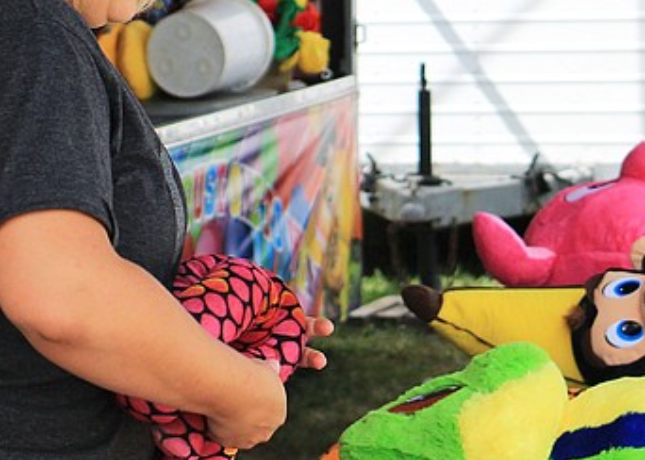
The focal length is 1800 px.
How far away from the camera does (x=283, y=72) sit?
6.24 m

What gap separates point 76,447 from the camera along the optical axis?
5.43ft

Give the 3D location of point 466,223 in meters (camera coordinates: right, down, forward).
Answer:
(0.61, -0.03, 7.62)

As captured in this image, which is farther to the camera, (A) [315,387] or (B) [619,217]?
(A) [315,387]

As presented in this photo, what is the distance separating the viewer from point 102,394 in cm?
167

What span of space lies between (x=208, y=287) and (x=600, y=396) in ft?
4.10

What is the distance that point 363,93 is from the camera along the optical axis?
789cm

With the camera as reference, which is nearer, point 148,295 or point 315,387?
point 148,295

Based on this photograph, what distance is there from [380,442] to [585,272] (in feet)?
3.50

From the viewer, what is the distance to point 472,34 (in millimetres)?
7790

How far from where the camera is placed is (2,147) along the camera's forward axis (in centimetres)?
145

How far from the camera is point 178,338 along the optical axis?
4.95ft

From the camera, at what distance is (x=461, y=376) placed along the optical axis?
2770 mm

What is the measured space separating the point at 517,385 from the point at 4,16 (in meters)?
1.35

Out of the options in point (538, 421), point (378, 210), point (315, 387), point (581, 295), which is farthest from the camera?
point (378, 210)

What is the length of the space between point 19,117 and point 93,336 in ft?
0.61

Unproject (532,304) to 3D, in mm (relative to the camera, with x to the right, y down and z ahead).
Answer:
(388, 138, 3328)

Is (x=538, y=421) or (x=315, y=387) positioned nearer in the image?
(x=538, y=421)

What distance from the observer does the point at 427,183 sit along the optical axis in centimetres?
734

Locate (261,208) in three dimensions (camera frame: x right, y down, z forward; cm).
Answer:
(-19, -7, 572)

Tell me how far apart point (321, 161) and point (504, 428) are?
12.2 ft

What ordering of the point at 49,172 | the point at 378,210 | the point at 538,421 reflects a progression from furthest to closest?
the point at 378,210, the point at 538,421, the point at 49,172

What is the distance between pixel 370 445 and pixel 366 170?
5104 millimetres
